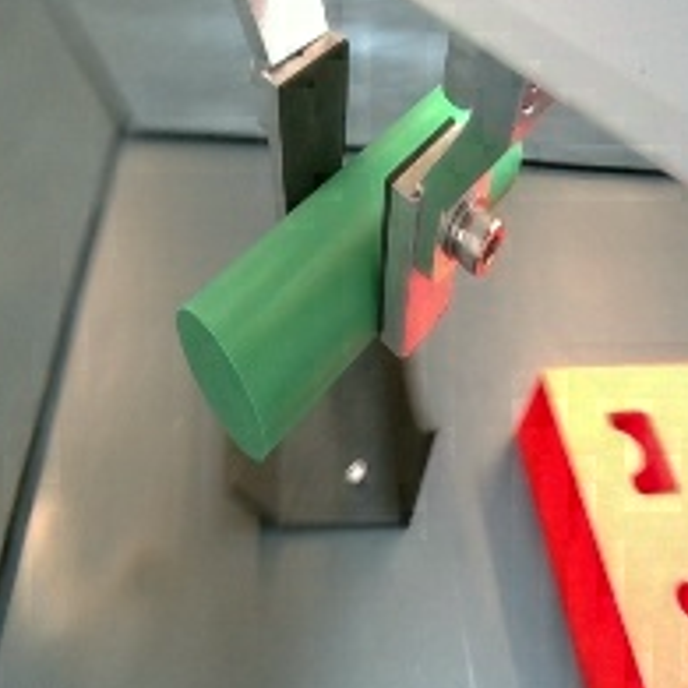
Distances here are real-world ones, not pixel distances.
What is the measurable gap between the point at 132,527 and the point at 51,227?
0.19 m

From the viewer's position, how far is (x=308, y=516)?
31.5cm

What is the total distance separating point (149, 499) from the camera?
318mm

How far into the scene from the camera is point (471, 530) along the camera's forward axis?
1.080ft

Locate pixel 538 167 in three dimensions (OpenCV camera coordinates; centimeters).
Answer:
(18.4, -12.5, 53.0)

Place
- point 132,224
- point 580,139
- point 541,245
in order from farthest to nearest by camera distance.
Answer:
point 580,139 → point 541,245 → point 132,224

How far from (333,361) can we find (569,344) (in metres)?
0.32

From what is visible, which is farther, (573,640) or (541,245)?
(541,245)

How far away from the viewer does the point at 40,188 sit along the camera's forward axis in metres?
0.40

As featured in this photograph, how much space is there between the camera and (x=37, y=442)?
329 millimetres

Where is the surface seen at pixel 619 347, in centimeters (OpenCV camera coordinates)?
(20.8, 0.2, 42.0)

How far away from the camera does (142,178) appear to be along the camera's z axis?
0.47m

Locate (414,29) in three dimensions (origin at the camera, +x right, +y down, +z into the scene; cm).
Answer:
(6.4, -21.5, 50.9)

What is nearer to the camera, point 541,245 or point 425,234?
point 425,234

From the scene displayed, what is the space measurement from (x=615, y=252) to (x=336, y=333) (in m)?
0.41

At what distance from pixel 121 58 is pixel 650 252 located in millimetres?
482

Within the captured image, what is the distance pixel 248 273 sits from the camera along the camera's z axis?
0.434 ft

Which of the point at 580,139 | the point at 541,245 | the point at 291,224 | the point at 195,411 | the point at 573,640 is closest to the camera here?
the point at 291,224

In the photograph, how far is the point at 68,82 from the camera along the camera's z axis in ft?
1.53

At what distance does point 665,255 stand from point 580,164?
0.336 ft

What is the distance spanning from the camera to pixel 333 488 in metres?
0.33

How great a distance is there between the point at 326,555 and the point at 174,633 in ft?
0.29

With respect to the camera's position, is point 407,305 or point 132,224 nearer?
point 407,305
